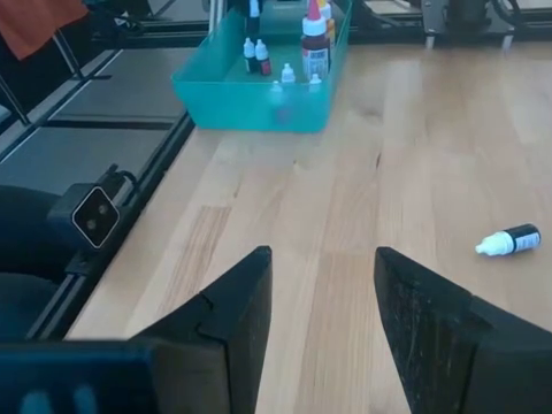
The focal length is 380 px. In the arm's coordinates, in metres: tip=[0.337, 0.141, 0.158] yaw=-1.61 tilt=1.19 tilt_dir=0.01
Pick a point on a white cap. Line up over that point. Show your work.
White cap: pixel (496, 246)
Where the gripper would land: below the picture
Offset right in the picture ≈ 0.133 m
Offset up in the picture ≈ 0.125 m
Picture right, in the arm's axes = (cos(yaw), sin(yaw)) = (cos(-1.61), sin(-1.61)) = (-0.039, -0.999)
Picture up, in the arm's axes = (-sin(yaw), cos(yaw)) = (0.999, -0.039)
Move = offset right * picture right + offset up * picture up = 0.133 * (-0.039, -0.999) + 0.125 * (0.999, -0.039) = (0.120, -0.138) m
New position = tip + move = (0.337, 0.141) + (0.120, -0.138) = (0.457, 0.003) m
Distance to move = sqrt(0.120^2 + (-0.138)^2) = 0.183 m
Already lined up (within 0.02 m)? 0.183 >= 0.02, so no
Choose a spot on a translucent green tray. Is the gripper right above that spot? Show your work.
Translucent green tray: pixel (228, 97)
Where the gripper would land: below the picture
Offset right in the picture ≈ -0.095 m
Offset up in the picture ≈ 0.327 m
Picture right, in the arm's axes = (cos(yaw), sin(yaw)) = (cos(-1.61), sin(-1.61)) = (-0.039, -0.999)
Picture up, in the arm's axes = (-sin(yaw), cos(yaw)) = (0.999, -0.039)
Move = offset right * picture right + offset up * picture up = -0.095 * (-0.039, -0.999) + 0.327 * (0.999, -0.039) = (0.330, 0.082) m
New position = tip + move = (0.337, 0.141) + (0.330, 0.082) = (0.667, 0.223) m
Distance to move = sqrt(0.330^2 + 0.082^2) = 0.340 m
Lined up (within 0.02 m)? 0.340 >= 0.02, so no
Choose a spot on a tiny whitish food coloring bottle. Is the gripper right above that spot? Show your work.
Tiny whitish food coloring bottle: pixel (519, 237)
Where the gripper would land: below the picture
Offset right in the picture ≈ 0.151 m
Offset up in the picture ≈ 0.129 m
Picture right, in the arm's axes = (cos(yaw), sin(yaw)) = (cos(-1.61), sin(-1.61)) = (-0.039, -0.999)
Picture up, in the arm's axes = (-sin(yaw), cos(yaw)) = (0.999, -0.039)
Move = offset right * picture right + offset up * picture up = 0.151 * (-0.039, -0.999) + 0.129 * (0.999, -0.039) = (0.123, -0.156) m
New position = tip + move = (0.337, 0.141) + (0.123, -0.156) = (0.460, -0.015) m
Distance to move = sqrt(0.123^2 + (-0.156)^2) = 0.199 m
Lined up (within 0.02 m)? 0.199 >= 0.02, so no
